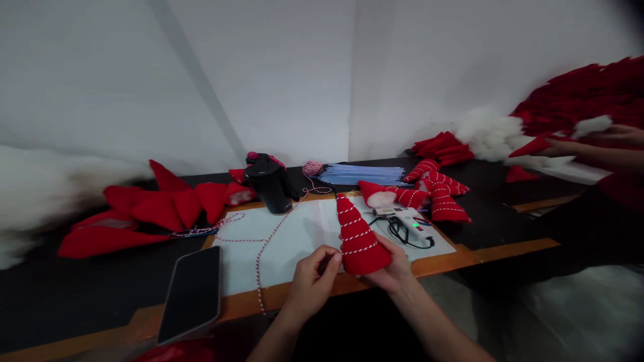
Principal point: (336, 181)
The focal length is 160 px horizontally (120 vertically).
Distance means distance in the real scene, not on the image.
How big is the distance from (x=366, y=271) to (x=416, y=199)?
0.954 feet

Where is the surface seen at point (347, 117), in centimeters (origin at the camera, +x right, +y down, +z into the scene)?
(4.3, -32.4, 60.8)

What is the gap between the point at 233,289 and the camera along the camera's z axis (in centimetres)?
29.0

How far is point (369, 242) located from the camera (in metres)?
0.246

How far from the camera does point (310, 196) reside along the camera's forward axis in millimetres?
530

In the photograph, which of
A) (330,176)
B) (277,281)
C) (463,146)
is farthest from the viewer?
(463,146)

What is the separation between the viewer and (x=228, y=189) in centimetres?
48.6

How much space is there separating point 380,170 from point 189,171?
2.688ft

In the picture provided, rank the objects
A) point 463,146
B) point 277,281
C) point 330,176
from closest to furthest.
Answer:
point 277,281 → point 330,176 → point 463,146

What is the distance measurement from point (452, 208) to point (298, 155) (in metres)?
0.586

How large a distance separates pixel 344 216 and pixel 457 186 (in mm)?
471

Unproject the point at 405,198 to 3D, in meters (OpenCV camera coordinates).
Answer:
(0.201, 0.066, 0.462)

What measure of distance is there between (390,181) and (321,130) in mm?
370

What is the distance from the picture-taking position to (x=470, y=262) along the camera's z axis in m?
0.334

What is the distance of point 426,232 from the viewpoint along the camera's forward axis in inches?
14.44

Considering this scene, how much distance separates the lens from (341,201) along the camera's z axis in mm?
279

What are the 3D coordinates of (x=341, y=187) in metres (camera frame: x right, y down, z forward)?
(0.020, 0.032, 0.567)

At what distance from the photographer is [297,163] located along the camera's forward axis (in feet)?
2.290

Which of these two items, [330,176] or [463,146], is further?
[463,146]

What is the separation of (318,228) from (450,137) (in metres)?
0.780

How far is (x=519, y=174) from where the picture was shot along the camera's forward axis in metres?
0.616

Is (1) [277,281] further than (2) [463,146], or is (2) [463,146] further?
(2) [463,146]
